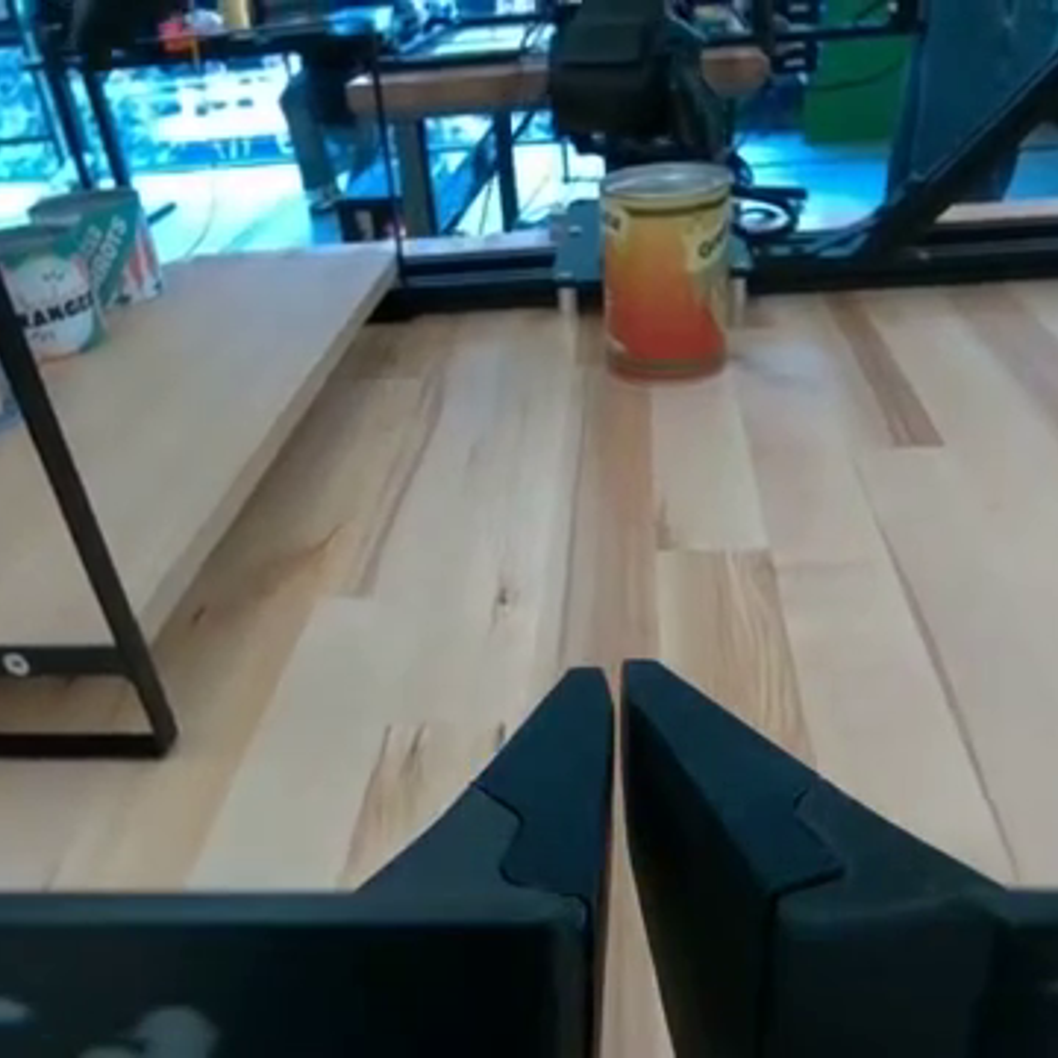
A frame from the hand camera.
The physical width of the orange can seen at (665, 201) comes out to 6.3 cm.
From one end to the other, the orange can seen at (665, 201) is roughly 10.5 cm.
